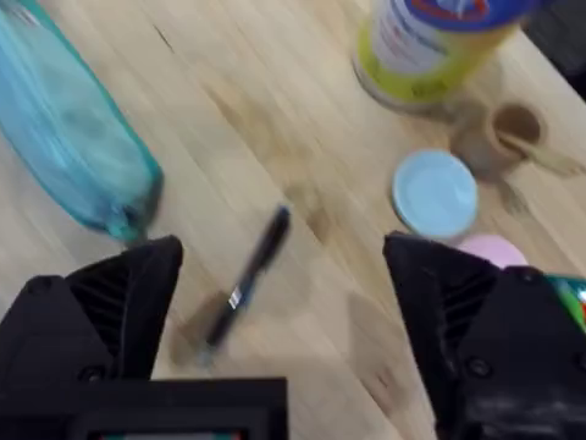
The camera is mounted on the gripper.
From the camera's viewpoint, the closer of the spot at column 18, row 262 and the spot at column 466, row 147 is the spot at column 18, row 262.
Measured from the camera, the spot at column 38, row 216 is 35.2 centimeters away.
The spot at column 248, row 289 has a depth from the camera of 36.2 centimeters.
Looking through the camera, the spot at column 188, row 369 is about 34.7 centimeters away.
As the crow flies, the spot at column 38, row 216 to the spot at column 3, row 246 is 3.4 centimeters.
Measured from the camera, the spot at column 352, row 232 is 39.3 centimeters away.
